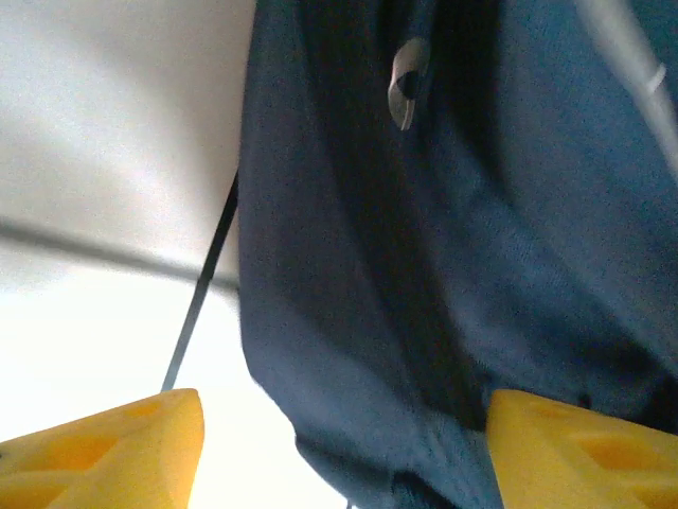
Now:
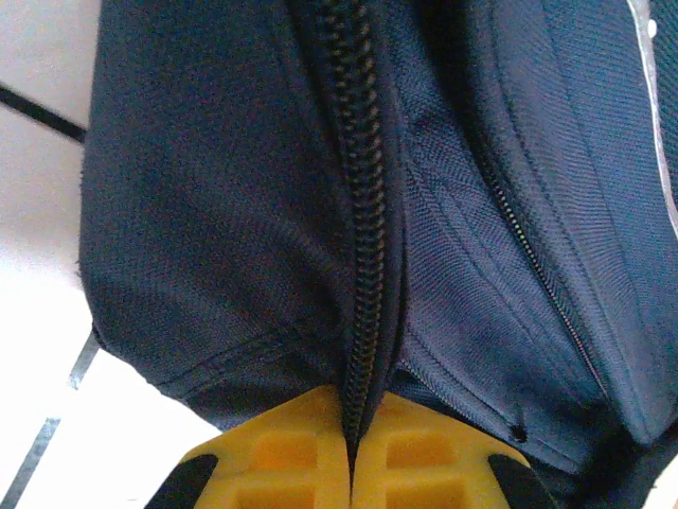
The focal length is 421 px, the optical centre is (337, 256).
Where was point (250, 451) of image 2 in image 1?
on the gripper
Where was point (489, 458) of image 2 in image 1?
on the gripper
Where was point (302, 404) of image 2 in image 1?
on the gripper
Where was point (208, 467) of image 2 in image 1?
on the gripper
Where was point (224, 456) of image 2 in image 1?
on the gripper
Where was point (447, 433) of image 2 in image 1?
on the gripper
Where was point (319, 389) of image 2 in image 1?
on the gripper
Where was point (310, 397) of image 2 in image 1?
on the gripper
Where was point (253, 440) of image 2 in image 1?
on the gripper
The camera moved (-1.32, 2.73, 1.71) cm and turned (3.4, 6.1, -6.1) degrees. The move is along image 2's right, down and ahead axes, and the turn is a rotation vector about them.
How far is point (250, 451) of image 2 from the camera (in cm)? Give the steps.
Match in image 1: it moves with the camera, so can't triangulate
Depth ~ 6.6 cm
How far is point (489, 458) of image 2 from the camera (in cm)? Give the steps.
Match in image 1: it moves with the camera, so can't triangulate
Depth ~ 6.3 cm
